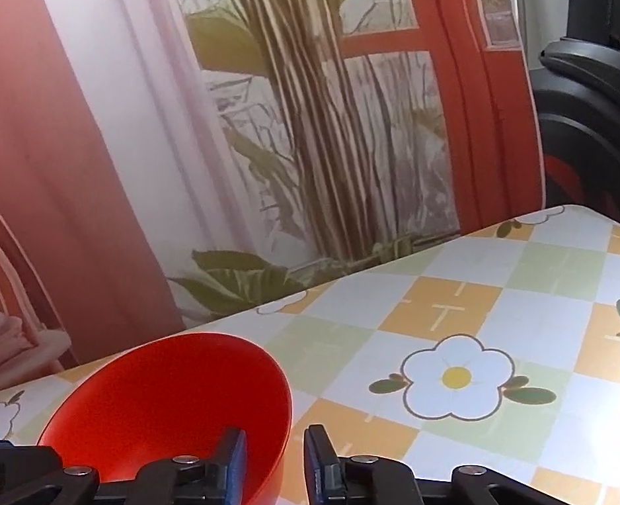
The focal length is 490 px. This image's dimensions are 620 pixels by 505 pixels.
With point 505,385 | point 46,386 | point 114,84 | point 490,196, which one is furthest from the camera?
point 490,196

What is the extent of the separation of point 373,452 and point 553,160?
50.6cm

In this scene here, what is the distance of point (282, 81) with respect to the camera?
0.40 metres

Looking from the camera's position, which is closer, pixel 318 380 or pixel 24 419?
pixel 318 380

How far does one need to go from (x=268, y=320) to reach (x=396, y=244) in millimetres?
206

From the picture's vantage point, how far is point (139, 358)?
0.20 meters

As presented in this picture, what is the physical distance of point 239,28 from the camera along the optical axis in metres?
0.37

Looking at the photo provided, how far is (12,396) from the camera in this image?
31.1cm

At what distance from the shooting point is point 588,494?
0.16m

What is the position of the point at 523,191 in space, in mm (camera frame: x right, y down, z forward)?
(222, -68, 481)

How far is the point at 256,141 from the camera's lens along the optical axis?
0.41m

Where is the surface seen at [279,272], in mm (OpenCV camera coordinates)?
(-29, 18, 462)

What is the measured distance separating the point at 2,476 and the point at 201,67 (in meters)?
0.33

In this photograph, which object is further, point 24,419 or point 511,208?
point 511,208

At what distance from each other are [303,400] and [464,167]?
31.2 cm

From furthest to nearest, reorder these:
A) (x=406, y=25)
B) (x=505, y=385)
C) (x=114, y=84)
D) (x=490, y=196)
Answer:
1. (x=490, y=196)
2. (x=406, y=25)
3. (x=114, y=84)
4. (x=505, y=385)

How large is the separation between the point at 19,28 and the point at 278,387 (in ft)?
1.10

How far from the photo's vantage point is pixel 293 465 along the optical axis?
20.7cm

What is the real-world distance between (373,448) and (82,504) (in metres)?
0.16

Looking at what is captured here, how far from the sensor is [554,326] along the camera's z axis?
239mm

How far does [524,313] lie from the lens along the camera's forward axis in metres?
0.26

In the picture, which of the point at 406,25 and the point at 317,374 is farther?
the point at 406,25

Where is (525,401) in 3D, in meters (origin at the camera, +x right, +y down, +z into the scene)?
(0.100, 0.065, 0.205)
